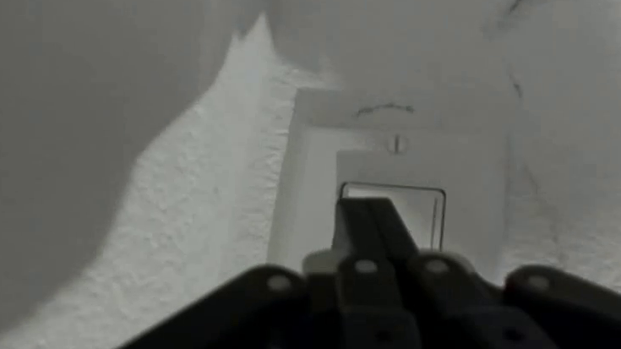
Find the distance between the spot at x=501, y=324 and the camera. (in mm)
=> 104 millimetres or so.
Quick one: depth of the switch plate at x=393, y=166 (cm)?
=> The switch plate at x=393, y=166 sits about 21.1 centimetres away.
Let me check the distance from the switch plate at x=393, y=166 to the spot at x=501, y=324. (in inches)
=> Straight line: 4.3 inches.
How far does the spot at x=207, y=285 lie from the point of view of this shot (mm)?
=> Approximately 202 millimetres.
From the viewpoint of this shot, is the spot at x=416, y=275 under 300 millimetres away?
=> Yes.
